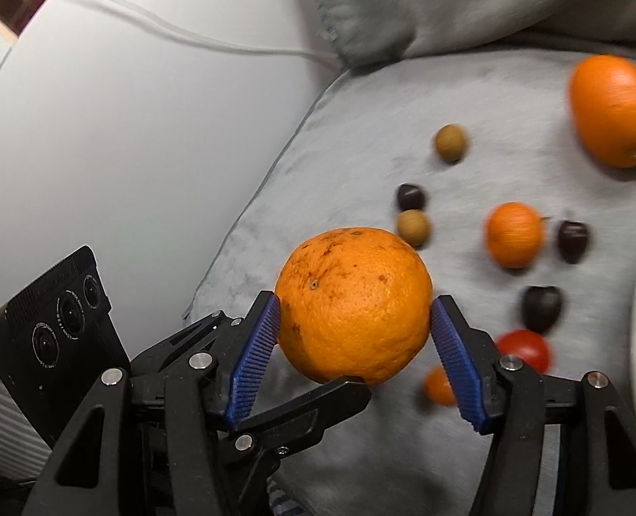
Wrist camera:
Query: Compute the depth of the spot at 397,224 in camera coordinates. Measure in cm. Round it. Return JSON.
Result: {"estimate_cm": 21}
Query: What's the depth to the spot at 612,300? Measure in cm. Round it. Return JSON.
Result: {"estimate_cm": 11}
Query: How far away does the spot at 539,67 sit from the point where this was shot? Measure in cm. Round it. Return JSON.
Result: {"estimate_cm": 18}
Query: Please determine how far apart the spot at 410,49 and the spot at 397,224 are. Measure in cm. Round it. Return JSON.
Result: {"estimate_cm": 23}
Query: In this picture, how far from the camera is the spot at 269,334? Measure in cm. Round it. Return JSON.
Result: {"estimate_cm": 11}
Query: Straight-line distance, the spot at 539,67 to the spot at 269,334? Measure in cm. Round it. Return JSON.
Result: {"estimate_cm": 29}
Query: Is the spot at 581,338 out past 20 centimetres from the camera? Return JSON.
Result: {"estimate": false}
Query: How far back from the lens is the spot at 458,356? Measure in cm. Round it. Return JSON.
Result: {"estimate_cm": 8}
